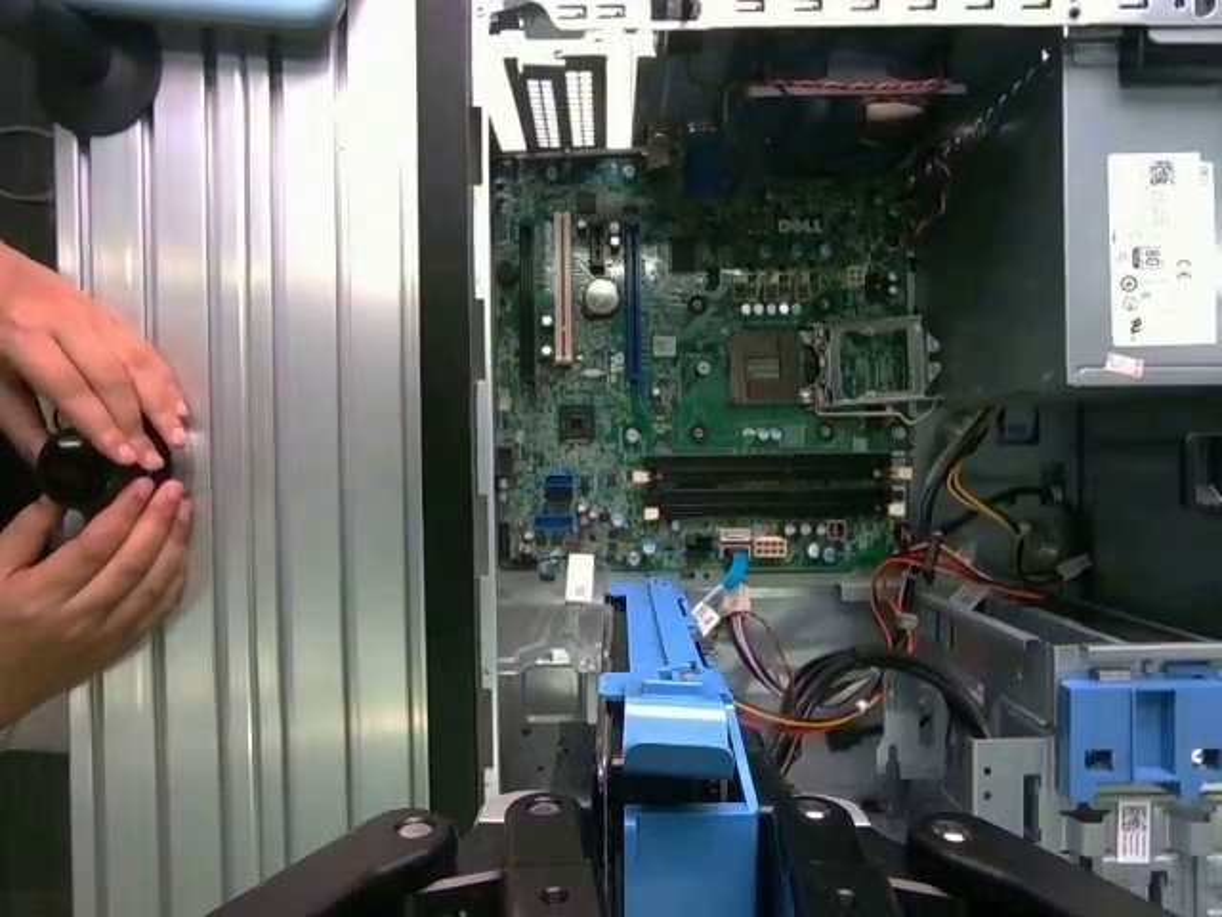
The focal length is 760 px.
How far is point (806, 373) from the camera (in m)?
0.442
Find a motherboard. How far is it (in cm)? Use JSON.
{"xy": [715, 362], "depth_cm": 44.2}
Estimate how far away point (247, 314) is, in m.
0.463
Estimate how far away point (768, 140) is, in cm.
34.6
